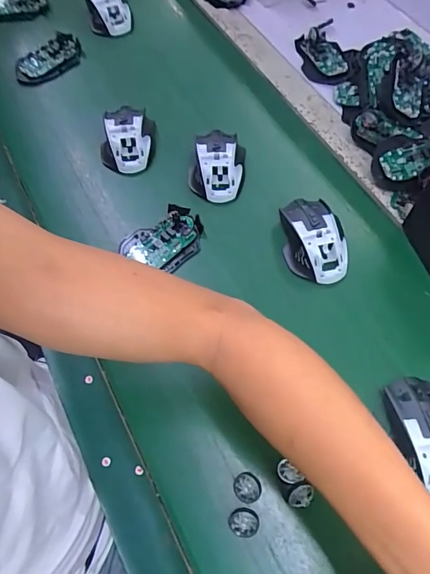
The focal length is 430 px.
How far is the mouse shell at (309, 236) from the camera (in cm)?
51.7
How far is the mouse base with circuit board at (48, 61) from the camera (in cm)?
68.8
